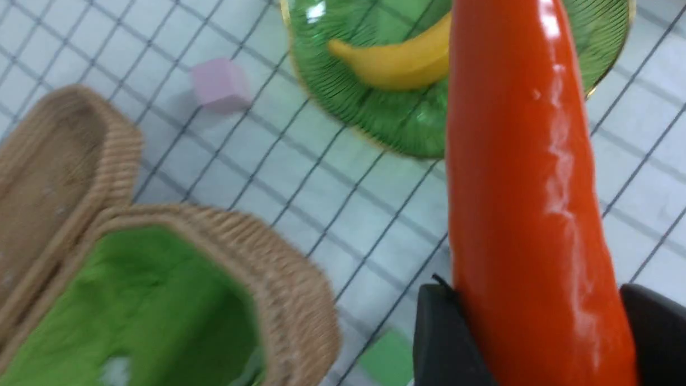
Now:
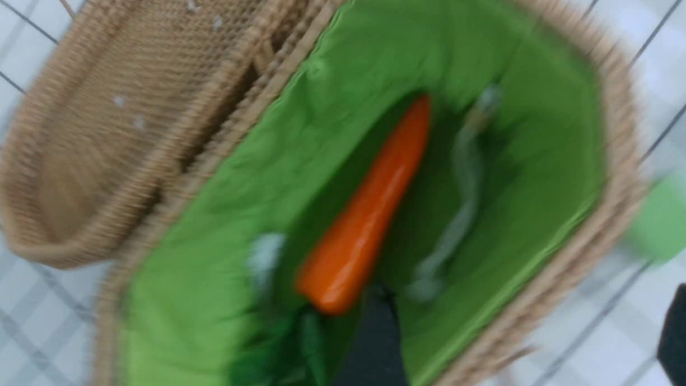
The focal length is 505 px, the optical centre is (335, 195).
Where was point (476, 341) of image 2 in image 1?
out of view
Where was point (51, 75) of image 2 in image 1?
out of view
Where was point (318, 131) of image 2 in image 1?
[128, 293]
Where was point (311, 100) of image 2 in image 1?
[102, 285]
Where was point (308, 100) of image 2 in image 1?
[99, 286]
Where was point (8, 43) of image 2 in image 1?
out of view
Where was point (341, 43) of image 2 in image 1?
[116, 253]
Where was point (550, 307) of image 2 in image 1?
out of view
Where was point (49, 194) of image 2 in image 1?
out of view
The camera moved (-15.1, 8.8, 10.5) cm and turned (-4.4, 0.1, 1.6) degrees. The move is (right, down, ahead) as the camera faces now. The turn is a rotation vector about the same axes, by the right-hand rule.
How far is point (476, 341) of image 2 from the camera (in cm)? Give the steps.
In image 1: out of view, so can't triangulate
Depth by eye ≈ 20.7 cm
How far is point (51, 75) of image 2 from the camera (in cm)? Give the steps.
In image 1: out of view, so can't triangulate
Depth by eye ≈ 37.1 cm
